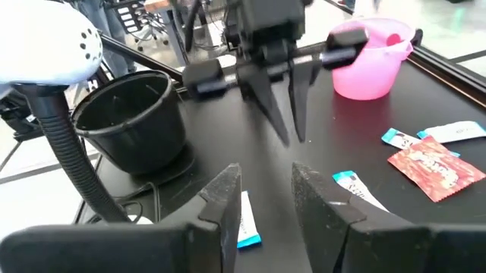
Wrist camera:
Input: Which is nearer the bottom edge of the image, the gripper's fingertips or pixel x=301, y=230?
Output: Pixel x=301, y=230.
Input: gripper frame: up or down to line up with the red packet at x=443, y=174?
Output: Down.
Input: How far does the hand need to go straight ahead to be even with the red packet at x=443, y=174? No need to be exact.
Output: 20 centimetres.
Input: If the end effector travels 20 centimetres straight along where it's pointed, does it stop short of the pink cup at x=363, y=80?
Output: Yes.
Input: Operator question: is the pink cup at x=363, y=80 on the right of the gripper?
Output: Yes.
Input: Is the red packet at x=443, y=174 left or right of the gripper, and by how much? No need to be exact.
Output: 26 centimetres right.
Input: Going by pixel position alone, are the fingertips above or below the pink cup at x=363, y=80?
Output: Below.
